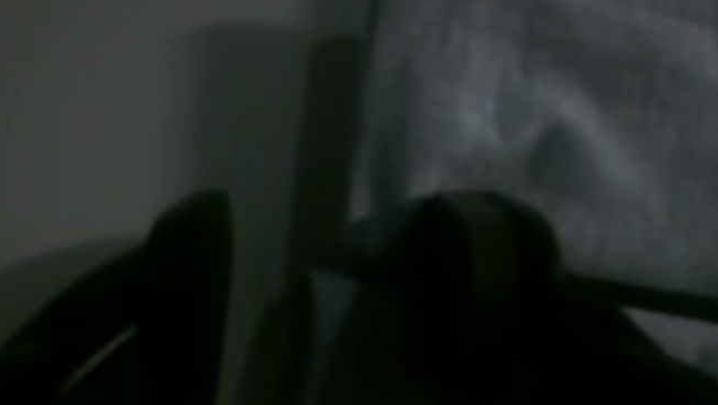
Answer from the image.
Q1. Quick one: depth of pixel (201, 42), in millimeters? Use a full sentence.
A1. In camera coordinates, pixel (201, 42) has a depth of 126 mm.

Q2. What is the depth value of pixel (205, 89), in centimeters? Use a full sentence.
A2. From where the picture was taken, pixel (205, 89) is about 13 cm away.

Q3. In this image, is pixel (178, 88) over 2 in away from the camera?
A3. Yes.

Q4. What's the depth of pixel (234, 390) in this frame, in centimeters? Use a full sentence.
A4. Relative to the camera, pixel (234, 390) sits at a depth of 12 cm.

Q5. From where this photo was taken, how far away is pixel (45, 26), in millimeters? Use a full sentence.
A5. The depth of pixel (45, 26) is 122 mm.

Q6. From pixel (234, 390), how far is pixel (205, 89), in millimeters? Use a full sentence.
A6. In the real scene, pixel (234, 390) and pixel (205, 89) are separated by 62 mm, point to point.

